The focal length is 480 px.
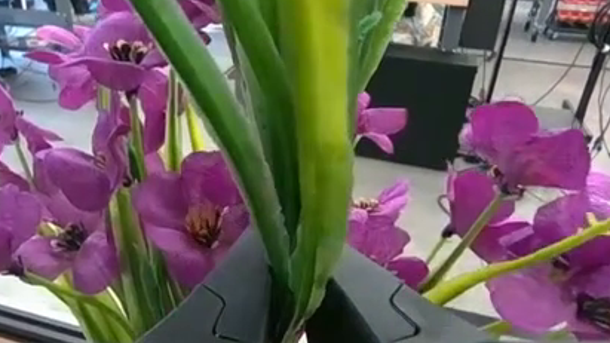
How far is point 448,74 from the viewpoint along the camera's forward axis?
2339 millimetres

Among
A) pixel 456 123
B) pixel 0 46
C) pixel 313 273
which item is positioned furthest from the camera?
pixel 0 46

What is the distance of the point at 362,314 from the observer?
0.222 ft

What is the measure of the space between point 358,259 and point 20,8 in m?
3.718

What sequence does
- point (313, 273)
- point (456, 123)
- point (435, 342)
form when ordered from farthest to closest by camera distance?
point (456, 123)
point (313, 273)
point (435, 342)

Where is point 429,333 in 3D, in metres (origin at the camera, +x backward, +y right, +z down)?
(-0.063, 0.016, 0.020)

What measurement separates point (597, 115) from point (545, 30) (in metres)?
1.662

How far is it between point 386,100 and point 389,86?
0.232 ft

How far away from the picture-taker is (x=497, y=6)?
2.770 meters

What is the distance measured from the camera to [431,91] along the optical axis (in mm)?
2391

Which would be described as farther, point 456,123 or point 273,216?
point 456,123

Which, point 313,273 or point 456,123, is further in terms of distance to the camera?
point 456,123

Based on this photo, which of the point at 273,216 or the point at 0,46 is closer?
the point at 273,216

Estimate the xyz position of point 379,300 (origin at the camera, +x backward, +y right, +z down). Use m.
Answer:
(-0.071, 0.010, 0.019)

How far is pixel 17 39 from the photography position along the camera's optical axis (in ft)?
10.343

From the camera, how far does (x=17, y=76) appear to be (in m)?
3.306

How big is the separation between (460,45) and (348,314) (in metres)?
2.905

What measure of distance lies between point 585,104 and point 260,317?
10.833 ft

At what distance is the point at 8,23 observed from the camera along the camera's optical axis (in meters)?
2.995

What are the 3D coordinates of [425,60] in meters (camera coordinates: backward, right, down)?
(-2.328, 0.553, -0.523)

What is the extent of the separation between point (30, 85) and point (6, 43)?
1.039 ft

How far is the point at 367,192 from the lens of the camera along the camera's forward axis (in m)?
2.335

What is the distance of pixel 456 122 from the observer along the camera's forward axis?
2450 mm
